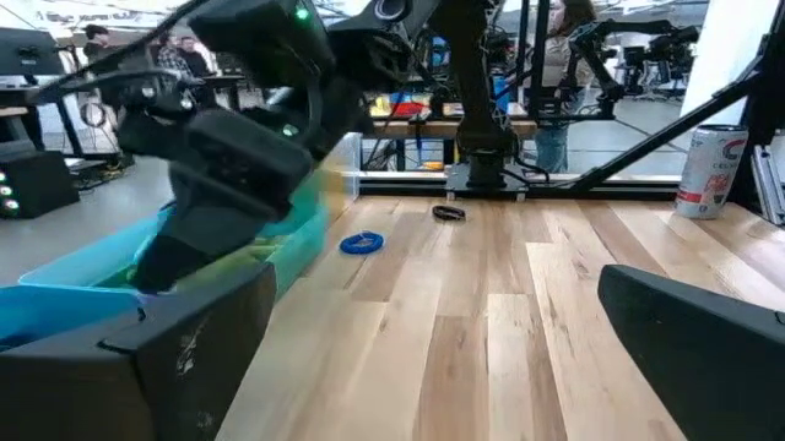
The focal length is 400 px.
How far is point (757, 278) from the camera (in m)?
0.480
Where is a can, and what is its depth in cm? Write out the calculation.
Position in the image: (714, 169)
Endpoints: (698, 218), (723, 124)
Span in pixels = sqrt((723 - 698)^2 + (218 - 124)^2) = 97 px
Real span: about 15.3 cm
Depth = focal length * real span / span in pixels = 400 * 15.3 / 97 = 63.1 cm
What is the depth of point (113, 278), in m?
0.464
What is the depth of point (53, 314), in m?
0.362
